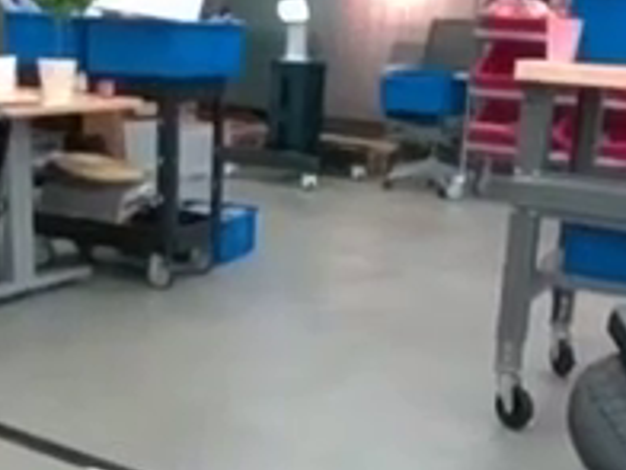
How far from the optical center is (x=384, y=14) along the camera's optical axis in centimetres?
586.7

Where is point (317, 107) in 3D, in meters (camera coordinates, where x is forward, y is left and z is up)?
(6.063, -0.020, 0.714)

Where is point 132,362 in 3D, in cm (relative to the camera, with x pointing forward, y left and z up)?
(358.5, 63.5, -45.0)

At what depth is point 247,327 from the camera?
4041mm

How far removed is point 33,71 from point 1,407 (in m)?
1.75

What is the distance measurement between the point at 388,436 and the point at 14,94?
7.231 ft

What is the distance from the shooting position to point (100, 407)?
315.8cm

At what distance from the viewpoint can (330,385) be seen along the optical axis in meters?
3.45

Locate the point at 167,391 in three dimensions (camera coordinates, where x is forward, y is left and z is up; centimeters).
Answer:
(331.5, 47.4, -51.0)

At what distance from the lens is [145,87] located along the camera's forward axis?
15.076 ft

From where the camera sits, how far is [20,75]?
4.38 metres

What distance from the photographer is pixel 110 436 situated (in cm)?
293.2

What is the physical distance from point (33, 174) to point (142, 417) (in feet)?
6.69

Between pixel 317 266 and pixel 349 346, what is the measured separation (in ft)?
3.98

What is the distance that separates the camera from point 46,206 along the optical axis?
4.98m

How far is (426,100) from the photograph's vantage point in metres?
5.77
